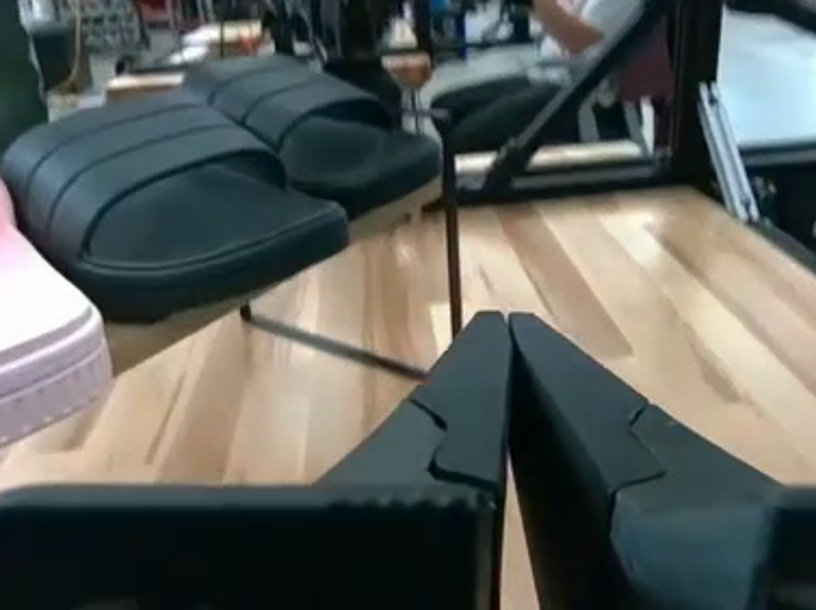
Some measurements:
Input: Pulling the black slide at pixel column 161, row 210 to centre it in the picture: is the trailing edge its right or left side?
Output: left
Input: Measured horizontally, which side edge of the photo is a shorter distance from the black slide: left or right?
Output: left
